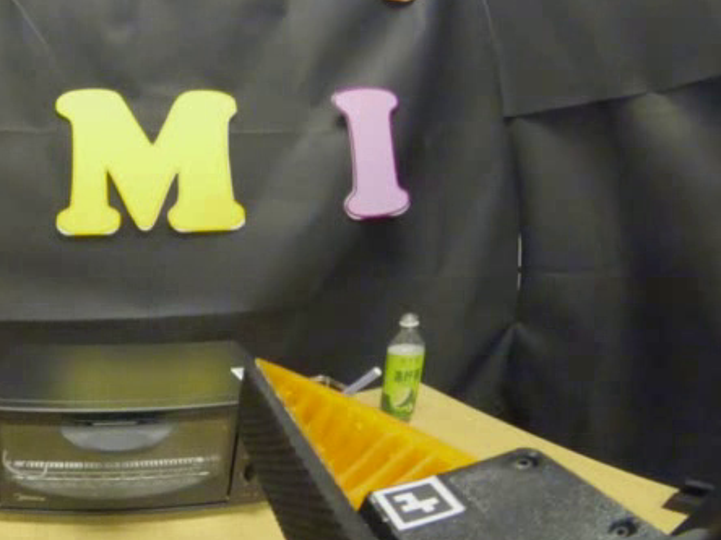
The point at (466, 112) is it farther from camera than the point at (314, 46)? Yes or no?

Yes.

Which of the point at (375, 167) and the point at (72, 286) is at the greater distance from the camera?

The point at (375, 167).

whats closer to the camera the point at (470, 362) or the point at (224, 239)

The point at (224, 239).

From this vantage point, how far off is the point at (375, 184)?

1.098 meters.

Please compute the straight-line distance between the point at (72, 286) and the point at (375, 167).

0.665 meters.

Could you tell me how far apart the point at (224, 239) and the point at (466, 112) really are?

0.690 meters.

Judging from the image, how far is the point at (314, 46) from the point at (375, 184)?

0.361 meters.

